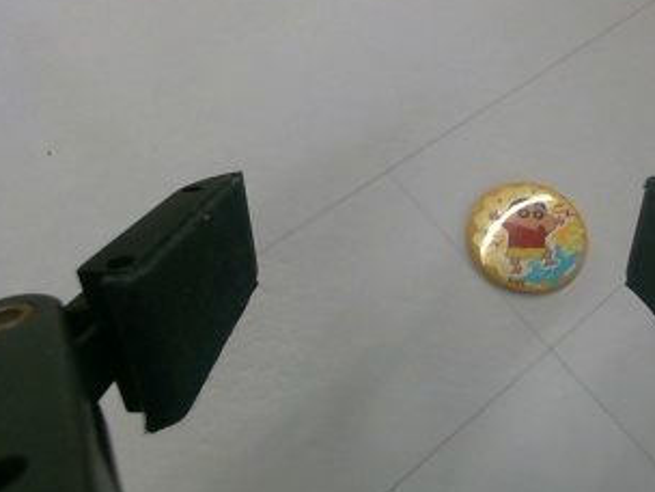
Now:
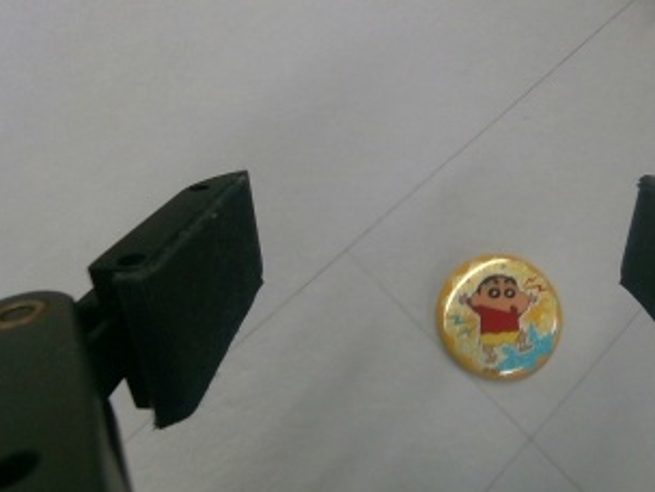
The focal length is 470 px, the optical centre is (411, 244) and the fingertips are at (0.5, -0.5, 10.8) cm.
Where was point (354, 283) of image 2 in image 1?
[392, 199]
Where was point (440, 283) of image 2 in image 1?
[472, 203]
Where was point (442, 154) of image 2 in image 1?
[483, 100]
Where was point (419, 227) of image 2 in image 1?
[456, 157]
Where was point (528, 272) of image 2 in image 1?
[557, 199]
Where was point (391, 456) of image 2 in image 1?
[412, 350]
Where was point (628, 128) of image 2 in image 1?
out of view
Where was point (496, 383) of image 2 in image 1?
[520, 294]
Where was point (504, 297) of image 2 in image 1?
[532, 217]
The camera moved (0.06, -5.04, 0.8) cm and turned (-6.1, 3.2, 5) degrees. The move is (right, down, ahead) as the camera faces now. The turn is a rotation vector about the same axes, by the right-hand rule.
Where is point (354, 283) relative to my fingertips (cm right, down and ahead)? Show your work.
Same point in image 1: (392, 199)
Lens distortion: small
Corrected for the turn = (392, 199) rotated by (6.1, -3.2, -5) degrees = (359, 151)
Disparity in y = 151 - 283 = -132 px
Pixels from centre = 151 - 244 = -93 px
Depth = (focal length * move down - pixels from centre * move ahead) / disparity = (470 * (-5.04) - (-93) * 0.8) / (-132) = (-2368.8 - (-74.4)) / (-132) = -2294.4 / (-132) = 17.4 cm
Right of the camera = (x - centre x) * depth / focal length = (354 - 411) * 17.4 / 470 = -2.1 cm
Down from the camera = (y - centre y) * depth / focal length = (283 - 244) * 17.4 / 470 = 1.4 cm
From the fingertips = (right, down, depth) - fingertips = (-2.1, 1.4, 17.4) - (0.5, -0.5, 10.8) = (-2.6, 1.9, 6.6) cm
If I closed now, would that point be between the fingertips? no
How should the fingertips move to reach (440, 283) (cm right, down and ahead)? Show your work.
Same point in image 1: (472, 203)
Lens distortion: small
Corrected for the turn = (472, 203) rotated by (6.1, -3.2, -5) degrees = (440, 148)
Disparity in y = 148 - 283 = -135 px
Pixels from centre = 148 - 244 = -96 px
Depth = (focal length * move down - pixels from centre * move ahead) / disparity = (470 * (-5.04) - (-96) * 0.8) / (-135) = (-2368.8 - (-76.8)) / (-135) = -2292 / (-135) = 17.0 cm
Right of the camera = (x - centre x) * depth / focal length = (440 - 411) * 17.0 / 470 = 1.0 cm
Down from the camera = (y - centre y) * depth / focal length = (283 - 244) * 17.0 / 470 = 1.4 cm
From the fingertips = (right, down, depth) - fingertips = (1.0, 1.4, 17.0) - (0.5, -0.5, 10.8) = (0.5, 1.9, 6.2) cm
If I closed now, would that point be between the fingertips? no
